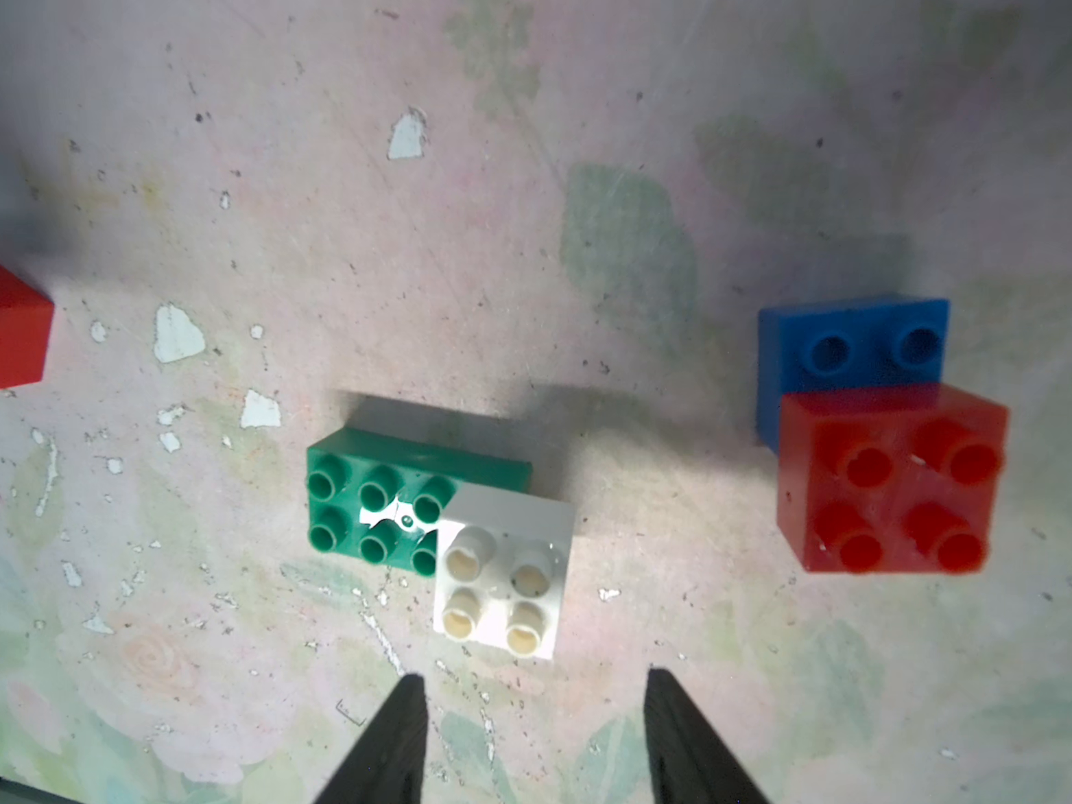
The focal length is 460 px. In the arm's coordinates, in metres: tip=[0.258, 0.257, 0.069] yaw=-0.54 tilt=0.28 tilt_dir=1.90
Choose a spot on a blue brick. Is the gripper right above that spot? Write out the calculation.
Blue brick: pixel (872, 341)
Spot straight below the gripper: (537, 630)
Error right in the image: about 0.067 m
Error up in the image: about 0.063 m
Image right, in the arm's axes = (cos(yaw), sin(yaw)) = (cos(-0.54), sin(-0.54)) = (0.858, -0.514)
Image up, in the arm's axes = (-sin(yaw), cos(yaw)) = (0.514, 0.858)
Move = error right * image right + error up * image up = 0.067 * (0.858, -0.514) + 0.063 * (0.514, 0.858) = (0.090, 0.020) m
New position = tip + move = (0.258, 0.257) + (0.090, 0.020) = (0.348, 0.277) m
Length of the move = sqrt(0.090^2 + 0.020^2) = 0.092 m
Lined up (within 0.02 m)? 0.092 >= 0.02, so no
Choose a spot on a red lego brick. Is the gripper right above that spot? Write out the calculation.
Red lego brick: pixel (891, 458)
Spot straight below the gripper: (537, 630)
Error right in the image: about 0.063 m
Error up in the image: about 0.046 m
Image right, in the arm's axes = (cos(yaw), sin(yaw)) = (cos(-0.54), sin(-0.54)) = (0.858, -0.514)
Image up, in the arm's axes = (-sin(yaw), cos(yaw)) = (0.514, 0.858)
Move = error right * image right + error up * image up = 0.063 * (0.858, -0.514) + 0.046 * (0.514, 0.858) = (0.078, 0.007) m
New position = tip + move = (0.258, 0.257) + (0.078, 0.007) = (0.336, 0.264) m
Length of the move = sqrt(0.078^2 + 0.007^2) = 0.078 m
Lined up (within 0.02 m)? 0.078 >= 0.02, so no
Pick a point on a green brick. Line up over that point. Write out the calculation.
Green brick: pixel (374, 475)
Spot straight below the gripper: (537, 630)
Error right in the image: about -0.050 m
Error up in the image: about 0.025 m
Image right, in the arm's axes = (cos(yaw), sin(yaw)) = (cos(-0.54), sin(-0.54)) = (0.858, -0.514)
Image up, in the arm's axes = (-sin(yaw), cos(yaw)) = (0.514, 0.858)
Move = error right * image right + error up * image up = -0.050 * (0.858, -0.514) + 0.025 * (0.514, 0.858) = (-0.030, 0.047) m
New position = tip + move = (0.258, 0.257) + (-0.030, 0.047) = (0.228, 0.304) m
Length of the move = sqrt((-0.030)^2 + 0.047^2) = 0.056 m
Lined up to begin with (within 0.02 m)? 0.056 >= 0.02, so no
